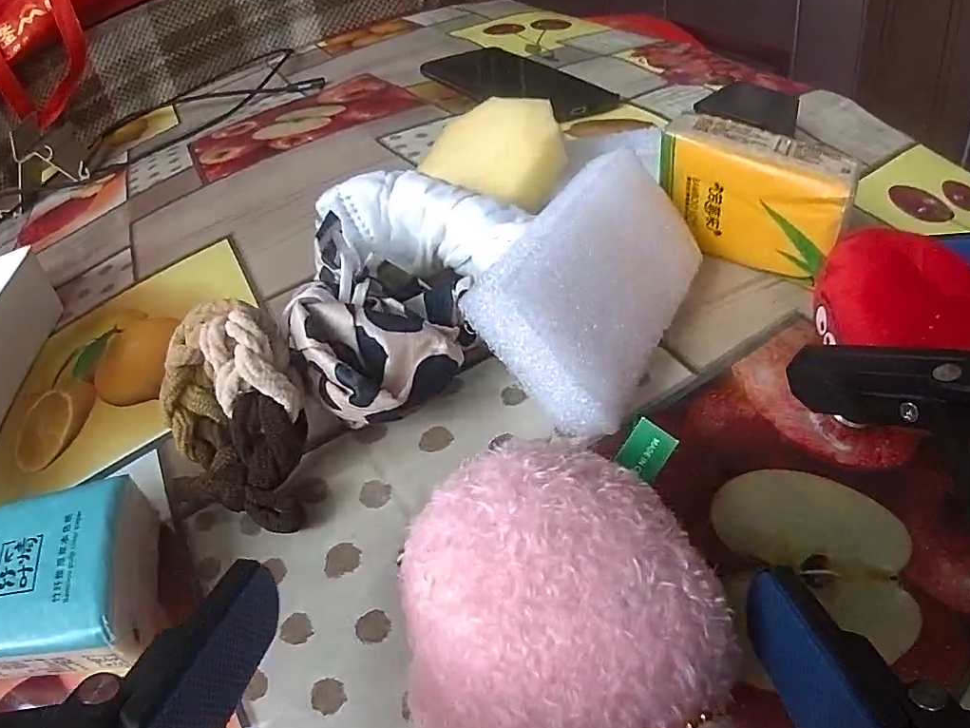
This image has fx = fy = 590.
Query: Looking at the white foam block at column 579, row 304, how wide is it? Reply in plain English.
Result: The white foam block at column 579, row 304 is roughly 5 centimeters across.
Query: What distance is there between the yellow sponge at column 505, row 149 and the white foam block at column 579, row 304? Reply in plain English.
Result: The yellow sponge at column 505, row 149 and the white foam block at column 579, row 304 are 10 centimeters apart.
Query: Between the white foam block at column 579, row 304 and the pink plush toy, which is further from where the shot was taken? Reply in plain English.
Result: Of the pink plush toy and the white foam block at column 579, row 304, the one farther from the camera is the white foam block.
Query: What's the camera depth reading for the yellow sponge at column 505, row 149? Reply in plain English.
Result: Along the camera's viewing axis, the yellow sponge at column 505, row 149 is 21 centimeters out.
